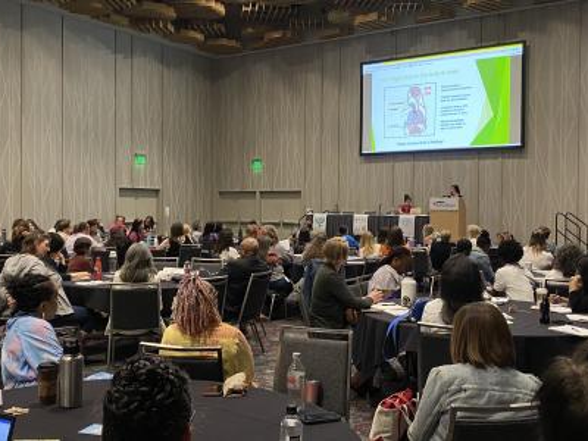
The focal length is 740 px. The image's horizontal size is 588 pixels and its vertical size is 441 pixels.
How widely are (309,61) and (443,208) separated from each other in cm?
627

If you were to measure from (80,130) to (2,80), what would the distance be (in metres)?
2.27

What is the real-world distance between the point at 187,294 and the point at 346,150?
15.8 metres

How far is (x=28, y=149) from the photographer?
54.2 feet

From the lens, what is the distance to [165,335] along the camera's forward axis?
383 cm

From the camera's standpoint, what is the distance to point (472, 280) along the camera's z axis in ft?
14.8

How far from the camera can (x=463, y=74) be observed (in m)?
17.0

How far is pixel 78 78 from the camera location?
697 inches

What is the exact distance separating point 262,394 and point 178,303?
888mm

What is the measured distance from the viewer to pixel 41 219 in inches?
662

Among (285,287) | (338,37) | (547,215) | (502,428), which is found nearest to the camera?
(502,428)

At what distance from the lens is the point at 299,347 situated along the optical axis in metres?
3.79

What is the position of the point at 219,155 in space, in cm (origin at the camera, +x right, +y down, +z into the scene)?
(-220, -194, 2174)

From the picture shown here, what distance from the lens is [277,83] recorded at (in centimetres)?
2053

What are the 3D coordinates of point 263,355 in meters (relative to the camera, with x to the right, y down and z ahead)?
(-0.32, 1.42, 7.76)

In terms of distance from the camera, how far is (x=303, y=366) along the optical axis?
3.65 m

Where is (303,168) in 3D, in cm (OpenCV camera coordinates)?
(26, -143, 2011)

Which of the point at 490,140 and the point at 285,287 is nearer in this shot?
the point at 285,287

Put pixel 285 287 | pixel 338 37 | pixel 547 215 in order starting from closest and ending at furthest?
pixel 285 287 → pixel 547 215 → pixel 338 37

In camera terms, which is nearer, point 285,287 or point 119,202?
point 285,287

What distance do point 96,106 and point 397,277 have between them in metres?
13.4

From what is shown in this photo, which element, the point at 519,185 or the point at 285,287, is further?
the point at 519,185

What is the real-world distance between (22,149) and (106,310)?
10.4 metres
